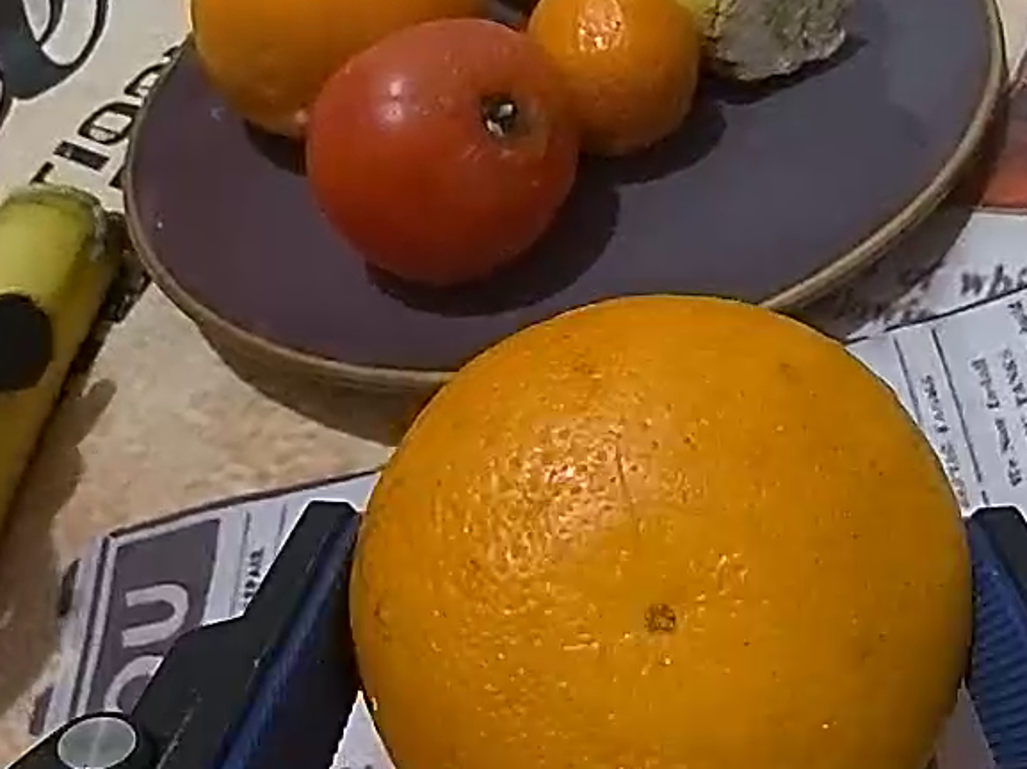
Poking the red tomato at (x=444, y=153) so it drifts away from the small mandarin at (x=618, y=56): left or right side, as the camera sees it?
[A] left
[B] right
[B] right
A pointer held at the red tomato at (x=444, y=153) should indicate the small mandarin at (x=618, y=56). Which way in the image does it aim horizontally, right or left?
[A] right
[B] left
[A] right
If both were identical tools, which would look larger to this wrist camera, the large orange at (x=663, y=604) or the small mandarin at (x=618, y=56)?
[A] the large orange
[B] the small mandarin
[A] the large orange
